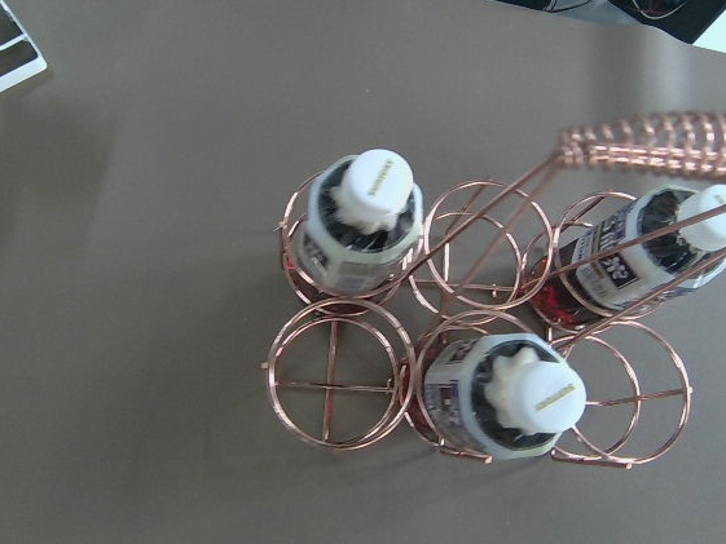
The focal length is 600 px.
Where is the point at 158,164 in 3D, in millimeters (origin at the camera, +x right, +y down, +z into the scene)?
(-166, -87, 492)

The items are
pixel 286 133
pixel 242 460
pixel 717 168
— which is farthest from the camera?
pixel 286 133

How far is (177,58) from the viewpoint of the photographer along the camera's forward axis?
0.521 metres

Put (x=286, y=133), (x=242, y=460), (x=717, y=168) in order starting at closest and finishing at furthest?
(x=717, y=168)
(x=242, y=460)
(x=286, y=133)

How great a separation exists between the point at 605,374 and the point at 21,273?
46.4cm

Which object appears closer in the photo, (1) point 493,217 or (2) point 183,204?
(2) point 183,204

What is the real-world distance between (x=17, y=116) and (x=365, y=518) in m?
0.416

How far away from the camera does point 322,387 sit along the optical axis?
0.458m

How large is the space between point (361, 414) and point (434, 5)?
1.271 ft

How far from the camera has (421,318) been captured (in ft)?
1.591

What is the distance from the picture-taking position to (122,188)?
48.3 cm

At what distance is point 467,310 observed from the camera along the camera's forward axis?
0.490 m

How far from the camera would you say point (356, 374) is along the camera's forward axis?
1.530 ft

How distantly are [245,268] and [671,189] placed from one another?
0.306 meters

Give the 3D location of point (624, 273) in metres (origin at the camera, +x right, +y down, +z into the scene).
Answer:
(0.154, 0.001, 0.351)

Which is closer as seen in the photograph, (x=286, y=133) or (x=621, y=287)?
(x=621, y=287)

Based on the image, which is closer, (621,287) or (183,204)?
(621,287)

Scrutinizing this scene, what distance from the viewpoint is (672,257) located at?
32.5cm

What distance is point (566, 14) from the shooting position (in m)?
0.690

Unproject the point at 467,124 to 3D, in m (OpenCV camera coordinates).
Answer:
(0.095, -0.133, 0.542)

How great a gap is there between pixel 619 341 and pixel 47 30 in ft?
1.804

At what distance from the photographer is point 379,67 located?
0.546 m

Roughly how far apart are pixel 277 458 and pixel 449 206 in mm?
249
